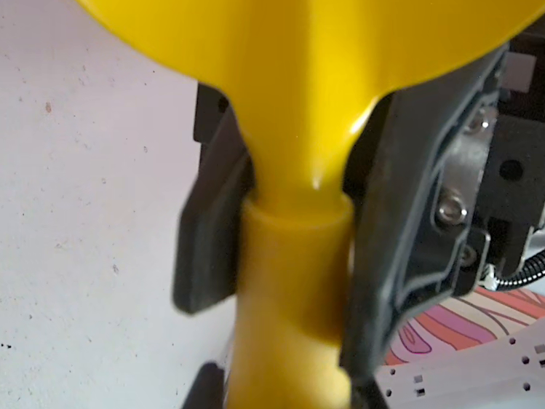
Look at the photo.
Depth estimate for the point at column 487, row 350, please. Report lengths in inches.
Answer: 17
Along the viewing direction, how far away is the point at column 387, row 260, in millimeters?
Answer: 72
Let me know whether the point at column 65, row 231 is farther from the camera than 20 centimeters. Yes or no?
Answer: yes
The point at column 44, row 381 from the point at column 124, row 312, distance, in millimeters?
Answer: 91
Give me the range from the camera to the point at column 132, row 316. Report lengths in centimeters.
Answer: 43
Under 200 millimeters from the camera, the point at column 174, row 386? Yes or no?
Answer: no
